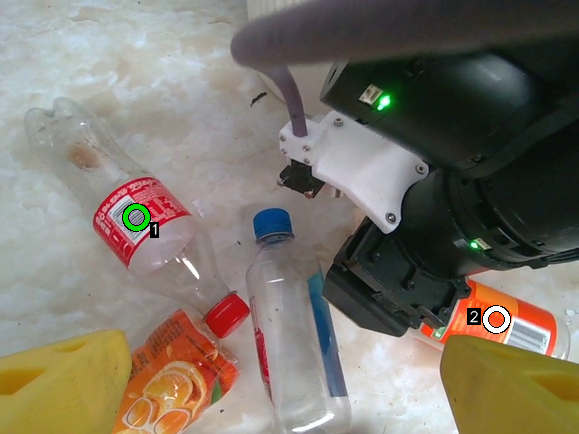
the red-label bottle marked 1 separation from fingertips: 190 mm.
